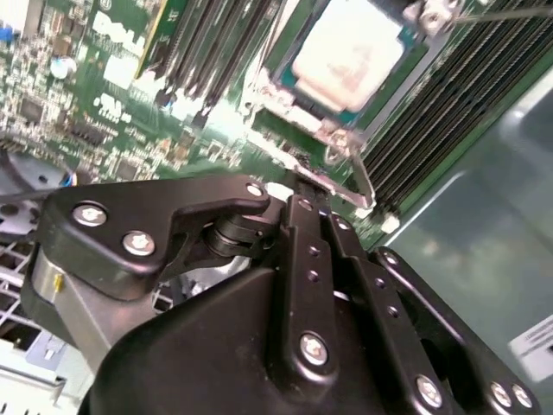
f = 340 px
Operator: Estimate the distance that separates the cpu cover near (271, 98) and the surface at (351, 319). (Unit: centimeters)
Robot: ~12.6 cm
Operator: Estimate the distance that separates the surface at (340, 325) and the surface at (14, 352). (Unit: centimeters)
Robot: ~19.1 cm
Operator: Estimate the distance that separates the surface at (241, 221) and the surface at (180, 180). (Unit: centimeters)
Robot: ~2.5 cm
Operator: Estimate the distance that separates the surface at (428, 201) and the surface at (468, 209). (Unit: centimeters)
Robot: ~3.1 cm
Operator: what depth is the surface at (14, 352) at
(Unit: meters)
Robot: ~0.181 m
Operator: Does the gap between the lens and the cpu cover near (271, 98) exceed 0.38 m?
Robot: No
